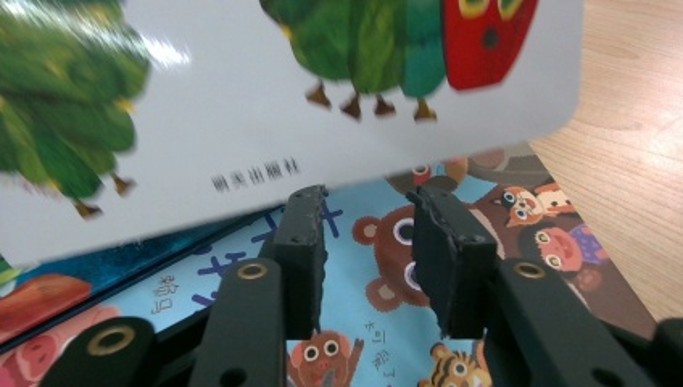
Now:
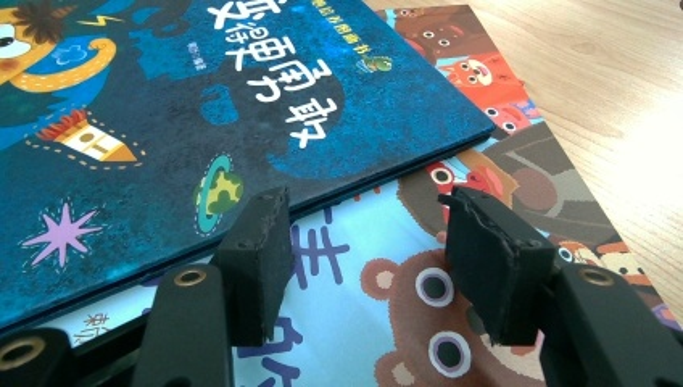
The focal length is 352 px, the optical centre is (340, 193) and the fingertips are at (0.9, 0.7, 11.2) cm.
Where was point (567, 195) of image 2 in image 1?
[513, 153]
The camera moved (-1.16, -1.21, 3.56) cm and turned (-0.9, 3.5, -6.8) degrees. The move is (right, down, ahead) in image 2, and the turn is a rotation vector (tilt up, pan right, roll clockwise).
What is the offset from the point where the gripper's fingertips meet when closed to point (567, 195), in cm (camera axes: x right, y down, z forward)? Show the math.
Same point in image 1: (513, 153)
Lens distortion: small
Without the rotation = (513, 153) rotated by (0.9, -3.5, 6.8) degrees = (491, 168)
Shift in x = 491 - 567 = -76 px
Pixels from centre = 491 - 340 = 151 px
Depth = (focal length · move right - pixels from centre · move ahead) / shift = (352 · (-1.16) - 151 · 3.56) / (-76) = (-408.32 - 537.56) / (-76) = -945.88 / (-76) = 12.4 cm
Right of the camera = (x - centre x) · depth / focal length = (567 - 340) · 12.4 / 352 = 8.0 cm
Down from the camera = (y - centre y) · depth / focal length = (195 - 193) · 12.4 / 352 = 0.1 cm
From the fingertips = (right, down, depth) - fingertips = (8.0, 0.1, 12.4) - (0.9, 0.7, 11.2) = (7.1, -0.6, 1.2) cm
Is that point where the fingertips would close? no
